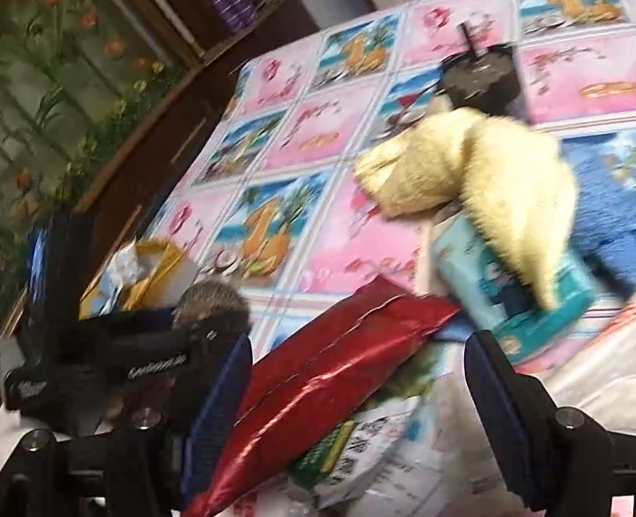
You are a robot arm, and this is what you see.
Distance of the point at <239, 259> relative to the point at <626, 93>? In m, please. about 0.361 meters
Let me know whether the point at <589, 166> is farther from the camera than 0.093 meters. yes
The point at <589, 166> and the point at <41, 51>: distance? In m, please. about 1.473 meters
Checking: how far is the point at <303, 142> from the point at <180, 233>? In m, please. about 0.186 meters
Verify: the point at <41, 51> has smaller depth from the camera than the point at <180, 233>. no
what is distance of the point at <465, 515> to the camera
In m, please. about 0.151 meters
